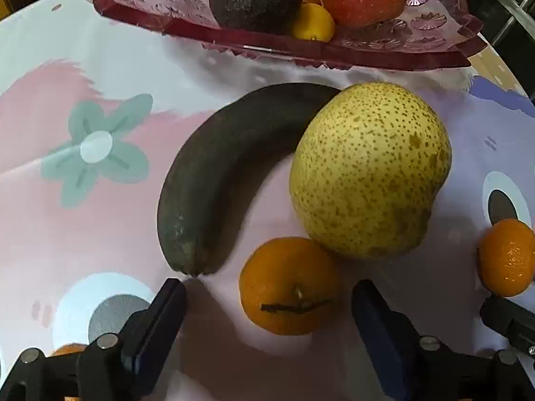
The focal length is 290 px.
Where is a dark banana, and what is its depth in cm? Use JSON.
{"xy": [220, 178], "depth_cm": 11.7}
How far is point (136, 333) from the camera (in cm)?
7.7
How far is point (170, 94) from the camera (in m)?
0.16
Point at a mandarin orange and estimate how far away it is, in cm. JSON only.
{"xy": [288, 287], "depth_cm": 9.6}
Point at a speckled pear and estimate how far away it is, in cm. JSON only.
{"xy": [371, 169], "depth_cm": 8.4}
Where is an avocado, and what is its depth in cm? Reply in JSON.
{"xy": [255, 4], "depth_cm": 13.0}
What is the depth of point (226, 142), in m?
0.12
